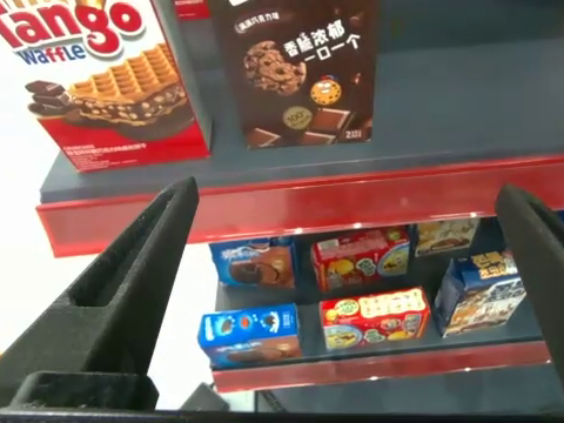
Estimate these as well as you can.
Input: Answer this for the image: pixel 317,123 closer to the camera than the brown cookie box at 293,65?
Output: No.
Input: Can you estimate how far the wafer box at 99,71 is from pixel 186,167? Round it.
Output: 7 cm.
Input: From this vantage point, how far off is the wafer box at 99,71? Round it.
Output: 21 cm.
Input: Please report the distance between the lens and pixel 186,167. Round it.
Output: 25 cm.
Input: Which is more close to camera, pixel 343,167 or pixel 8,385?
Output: Pixel 8,385.
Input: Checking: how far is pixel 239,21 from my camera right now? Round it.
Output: 19 cm.
